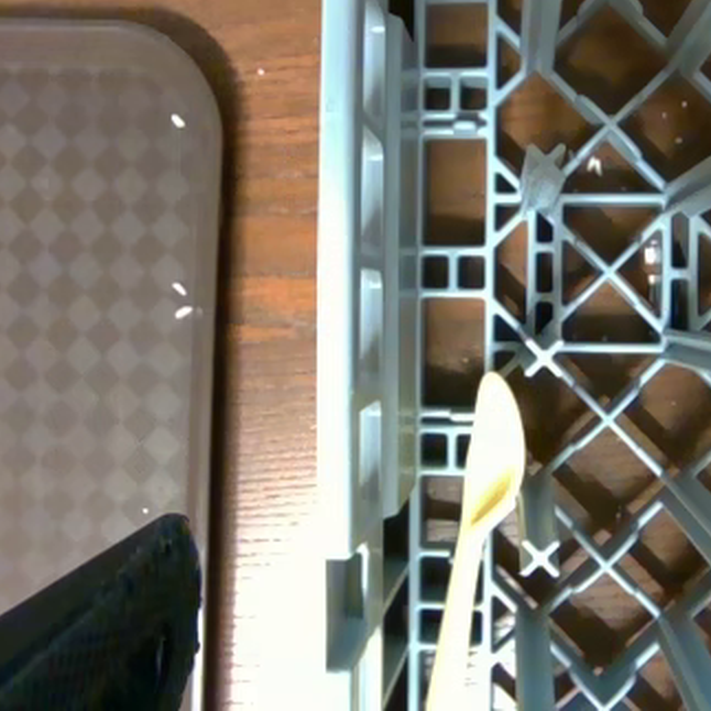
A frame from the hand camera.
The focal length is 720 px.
The left/right displacement of the spoon relative to the tool tip is 1.1 centimetres right.
Measured along the approach axis, the fingertips are short of the spoon by 13.5 centimetres.
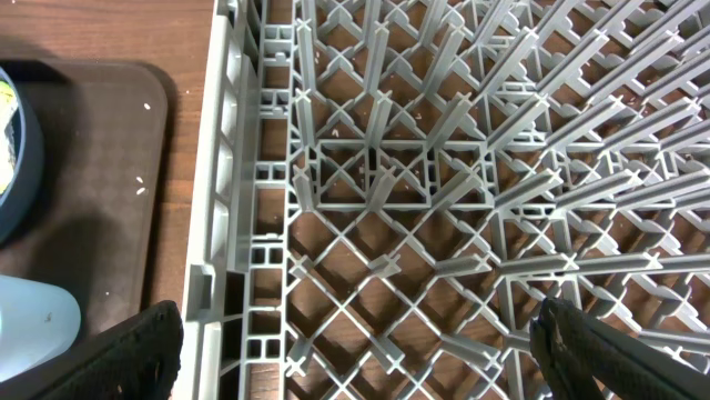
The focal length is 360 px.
The left/right displacement of the bowl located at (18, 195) relative to the tool tip is 23.6 centimetres left.
Measured along the approach axis, the fingertips are short of the bowl by 15.6 centimetres.
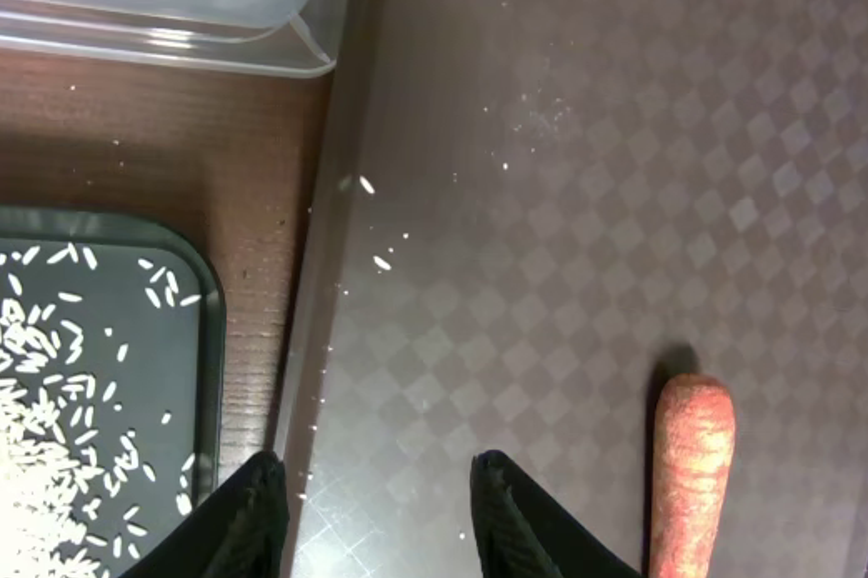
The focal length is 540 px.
The left/right displacement of the orange-brown stick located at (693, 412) relative to the tool tip is 12.3 centimetres right.
Measured along the approach axis, the fingertips are short of the orange-brown stick by 9.3 centimetres.
